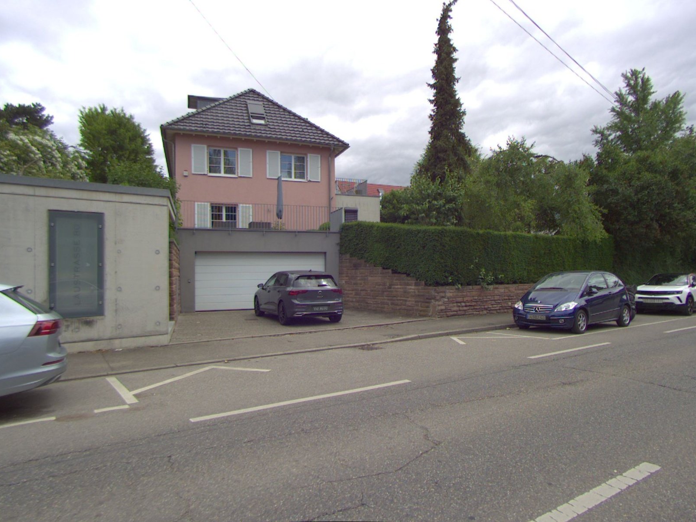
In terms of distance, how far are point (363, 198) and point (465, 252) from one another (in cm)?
1162

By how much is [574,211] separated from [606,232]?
271 cm

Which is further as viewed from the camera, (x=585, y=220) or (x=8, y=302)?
(x=585, y=220)

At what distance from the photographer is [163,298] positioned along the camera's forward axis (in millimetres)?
8577

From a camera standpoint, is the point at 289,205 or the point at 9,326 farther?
the point at 289,205

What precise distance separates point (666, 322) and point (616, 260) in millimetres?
9303

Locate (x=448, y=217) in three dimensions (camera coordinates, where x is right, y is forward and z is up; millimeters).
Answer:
(3476, 14845, 1447)

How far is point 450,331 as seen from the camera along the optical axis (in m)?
10.8

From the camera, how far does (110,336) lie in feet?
26.3

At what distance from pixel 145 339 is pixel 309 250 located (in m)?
9.29

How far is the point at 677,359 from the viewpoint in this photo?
7.05m

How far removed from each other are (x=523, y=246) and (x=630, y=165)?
900cm

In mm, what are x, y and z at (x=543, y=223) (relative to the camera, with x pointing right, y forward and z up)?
(10221, 22530, 1868)

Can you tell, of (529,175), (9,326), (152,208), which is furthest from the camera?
(529,175)

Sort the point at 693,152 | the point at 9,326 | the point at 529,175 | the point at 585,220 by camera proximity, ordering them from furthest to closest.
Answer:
the point at 693,152, the point at 529,175, the point at 585,220, the point at 9,326

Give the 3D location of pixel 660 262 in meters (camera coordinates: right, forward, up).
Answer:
(16.84, 23.35, -0.07)

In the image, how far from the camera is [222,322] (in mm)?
11474

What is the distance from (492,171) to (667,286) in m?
7.84

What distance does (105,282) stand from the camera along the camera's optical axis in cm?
798

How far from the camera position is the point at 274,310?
1200 cm

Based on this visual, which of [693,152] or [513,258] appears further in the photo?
[693,152]

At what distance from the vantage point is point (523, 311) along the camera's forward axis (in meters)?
11.6

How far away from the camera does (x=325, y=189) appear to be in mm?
23797
